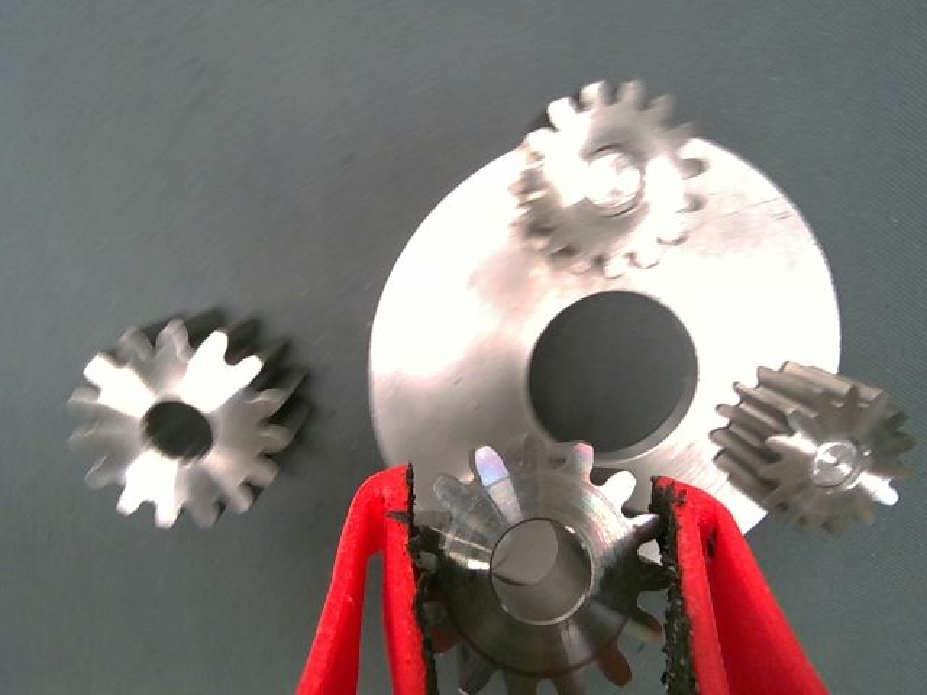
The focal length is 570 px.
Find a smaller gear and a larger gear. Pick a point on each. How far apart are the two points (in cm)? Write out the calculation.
Smaller gear: at (813, 442), depth ≈ 14.1 cm
Larger gear: at (600, 191), depth ≈ 12.4 cm
Offset across the image ≈ 8.2 cm
Depth offset = 14.1 - 12.4 = 1.7 cm
Distance = √(offset across the image² + depth offset²) = √(8.2² + 1.7²) = 8.4 cm
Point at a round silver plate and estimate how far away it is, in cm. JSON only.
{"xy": [471, 297], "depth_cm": 15.6}
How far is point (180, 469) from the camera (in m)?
0.14
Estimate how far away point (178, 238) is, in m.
0.15
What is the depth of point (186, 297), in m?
0.15
